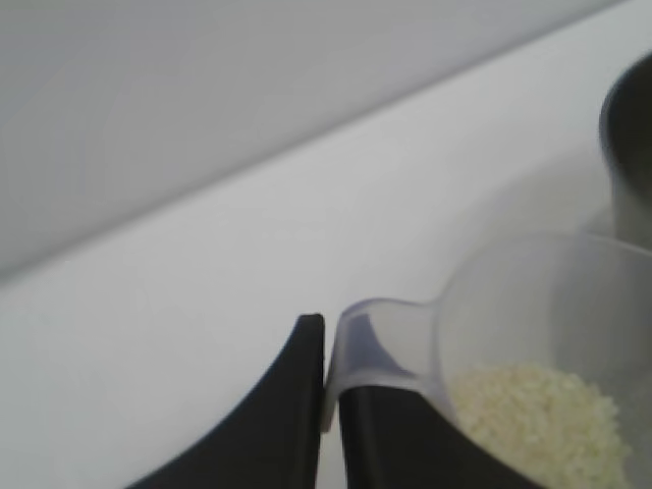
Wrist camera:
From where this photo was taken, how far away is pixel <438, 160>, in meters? About 0.372 m.
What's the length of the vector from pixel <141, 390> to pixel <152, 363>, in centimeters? Just about 1.6 cm.
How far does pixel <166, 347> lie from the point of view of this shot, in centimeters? About 28.0 cm.
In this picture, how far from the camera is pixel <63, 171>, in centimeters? That's 32.8 cm.
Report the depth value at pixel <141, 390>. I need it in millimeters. 261 mm or so.
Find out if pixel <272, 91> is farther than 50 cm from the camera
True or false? False.
